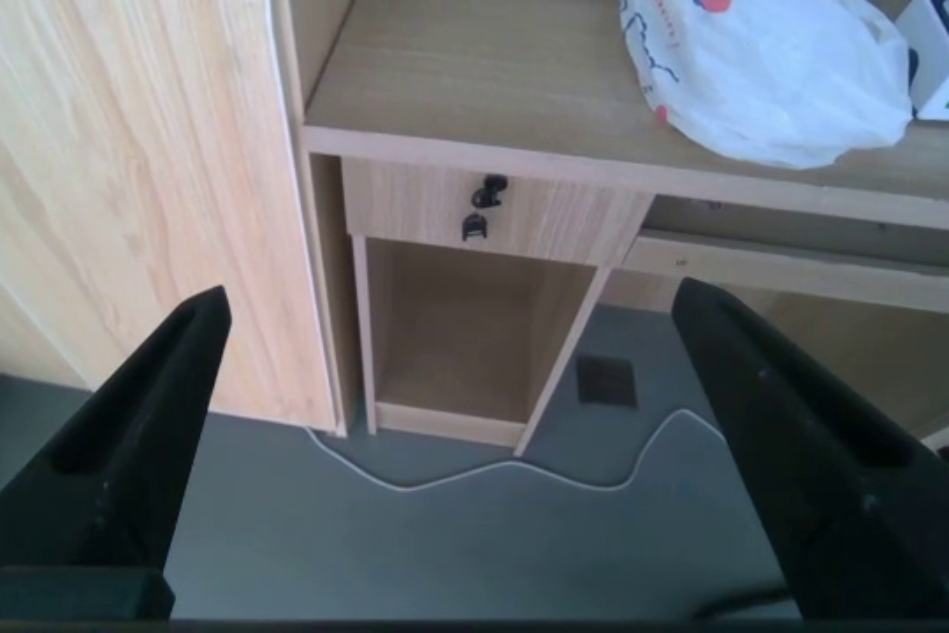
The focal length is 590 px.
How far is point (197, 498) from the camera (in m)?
1.072
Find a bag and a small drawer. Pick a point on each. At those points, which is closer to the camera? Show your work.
Bag: at (772, 76), depth ≈ 44.6 cm
Small drawer: at (557, 220), depth ≈ 58.3 cm
Comparison: 44.6 < 58.3
Closer to the camera: bag
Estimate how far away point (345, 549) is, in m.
1.029
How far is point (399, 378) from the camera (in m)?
1.059
